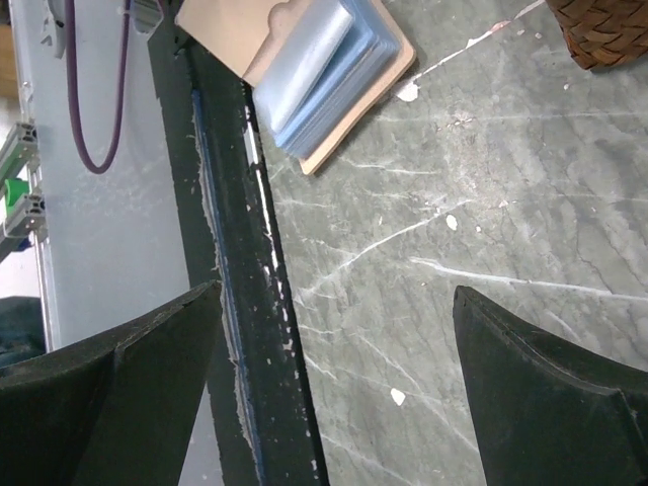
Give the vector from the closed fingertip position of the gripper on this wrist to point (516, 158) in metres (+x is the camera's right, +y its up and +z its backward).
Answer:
(0.089, 0.058, -0.055)

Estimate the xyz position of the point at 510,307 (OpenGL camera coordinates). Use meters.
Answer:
(0.091, -0.031, -0.208)

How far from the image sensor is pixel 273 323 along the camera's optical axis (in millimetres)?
329

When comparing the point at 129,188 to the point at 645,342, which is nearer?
the point at 645,342

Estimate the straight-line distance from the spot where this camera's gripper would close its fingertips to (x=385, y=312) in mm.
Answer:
117

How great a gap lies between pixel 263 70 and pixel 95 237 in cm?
36.2

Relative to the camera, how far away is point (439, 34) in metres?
0.23

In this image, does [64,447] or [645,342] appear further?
[645,342]

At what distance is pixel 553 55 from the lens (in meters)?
0.19

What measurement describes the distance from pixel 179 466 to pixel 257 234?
231mm

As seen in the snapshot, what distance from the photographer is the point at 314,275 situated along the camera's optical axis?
300 millimetres

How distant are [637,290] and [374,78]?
17.3cm

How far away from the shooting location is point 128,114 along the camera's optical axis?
19.20 inches

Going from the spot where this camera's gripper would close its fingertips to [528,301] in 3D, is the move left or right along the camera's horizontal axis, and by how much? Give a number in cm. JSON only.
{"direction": "right", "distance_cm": 9.3}

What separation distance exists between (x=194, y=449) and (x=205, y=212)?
0.699 feet

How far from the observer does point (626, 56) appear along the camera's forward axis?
0.16m

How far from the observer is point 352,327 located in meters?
0.28

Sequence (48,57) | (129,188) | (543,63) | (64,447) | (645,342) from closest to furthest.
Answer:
(64,447) < (645,342) < (543,63) < (129,188) < (48,57)

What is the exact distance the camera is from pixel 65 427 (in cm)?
7.3

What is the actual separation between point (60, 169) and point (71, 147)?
5.2 cm

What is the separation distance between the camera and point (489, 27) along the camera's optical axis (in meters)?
0.21

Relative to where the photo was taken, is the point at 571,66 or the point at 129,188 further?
the point at 129,188

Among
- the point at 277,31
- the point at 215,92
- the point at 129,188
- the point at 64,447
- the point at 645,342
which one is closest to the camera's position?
the point at 64,447

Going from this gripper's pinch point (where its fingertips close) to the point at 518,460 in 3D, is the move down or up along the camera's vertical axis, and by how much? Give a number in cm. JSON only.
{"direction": "down", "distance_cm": 2.7}

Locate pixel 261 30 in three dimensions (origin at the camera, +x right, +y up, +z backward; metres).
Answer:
(-0.042, 0.145, -0.301)

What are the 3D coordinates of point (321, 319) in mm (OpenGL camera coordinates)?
(-1, -51, -296)
